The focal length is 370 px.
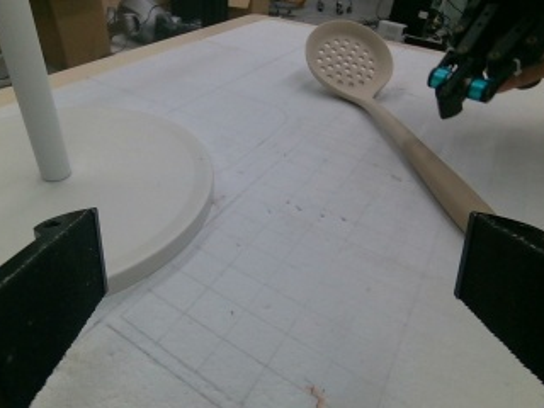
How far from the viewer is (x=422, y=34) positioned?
311.6 cm

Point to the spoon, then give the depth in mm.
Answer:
(383, 111), 392 mm

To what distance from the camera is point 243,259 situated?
8.48 inches

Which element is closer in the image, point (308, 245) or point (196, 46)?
point (308, 245)

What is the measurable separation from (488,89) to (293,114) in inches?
6.82

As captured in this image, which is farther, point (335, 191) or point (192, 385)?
point (335, 191)

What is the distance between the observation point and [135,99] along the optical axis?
37.6cm

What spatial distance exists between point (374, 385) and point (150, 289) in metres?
0.117

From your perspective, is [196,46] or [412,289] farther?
[196,46]

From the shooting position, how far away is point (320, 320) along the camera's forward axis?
189 millimetres

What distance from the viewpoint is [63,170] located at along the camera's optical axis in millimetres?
235

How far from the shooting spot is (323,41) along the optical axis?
1.464 feet

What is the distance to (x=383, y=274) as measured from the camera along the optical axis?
0.721 feet

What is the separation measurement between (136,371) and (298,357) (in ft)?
0.236

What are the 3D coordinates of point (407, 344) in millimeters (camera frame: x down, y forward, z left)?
(68, 184, -65)

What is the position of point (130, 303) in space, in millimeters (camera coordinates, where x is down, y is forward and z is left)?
(50, 181, 72)

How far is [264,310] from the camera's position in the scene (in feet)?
0.621

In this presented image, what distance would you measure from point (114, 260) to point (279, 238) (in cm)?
9.8
